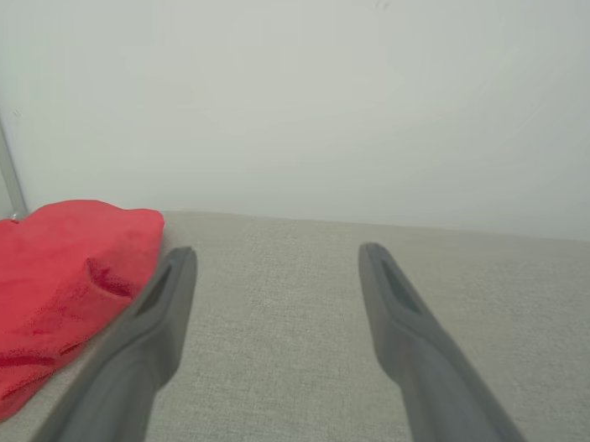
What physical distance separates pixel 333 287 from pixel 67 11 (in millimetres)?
604

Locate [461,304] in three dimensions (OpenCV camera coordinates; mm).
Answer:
(140, 70, 343)

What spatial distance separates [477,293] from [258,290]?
0.19 m

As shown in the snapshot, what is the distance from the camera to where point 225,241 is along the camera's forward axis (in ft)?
1.47

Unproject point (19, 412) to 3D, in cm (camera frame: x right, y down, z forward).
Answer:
(-17.2, 12.0, 24.9)

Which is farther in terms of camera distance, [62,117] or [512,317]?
[62,117]

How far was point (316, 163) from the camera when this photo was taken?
0.67 metres

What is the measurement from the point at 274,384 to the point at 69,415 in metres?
0.22

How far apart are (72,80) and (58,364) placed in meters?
0.56

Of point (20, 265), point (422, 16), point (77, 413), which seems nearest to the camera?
point (77, 413)

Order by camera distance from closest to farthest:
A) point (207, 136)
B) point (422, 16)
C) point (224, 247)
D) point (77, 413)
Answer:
1. point (77, 413)
2. point (224, 247)
3. point (422, 16)
4. point (207, 136)

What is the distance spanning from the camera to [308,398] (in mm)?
258

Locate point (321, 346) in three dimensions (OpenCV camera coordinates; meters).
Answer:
(0.019, 0.092, 0.298)

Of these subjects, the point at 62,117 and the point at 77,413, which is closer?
the point at 77,413

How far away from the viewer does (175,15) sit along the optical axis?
60.9 cm

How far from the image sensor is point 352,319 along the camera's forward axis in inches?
12.74

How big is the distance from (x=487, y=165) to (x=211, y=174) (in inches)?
17.63

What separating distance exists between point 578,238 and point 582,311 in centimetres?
39.2

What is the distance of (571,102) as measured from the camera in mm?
577

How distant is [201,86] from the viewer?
2.126ft

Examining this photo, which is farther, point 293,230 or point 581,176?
point 581,176

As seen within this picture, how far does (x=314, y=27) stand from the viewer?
23.18 inches

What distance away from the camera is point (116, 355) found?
0.243 ft
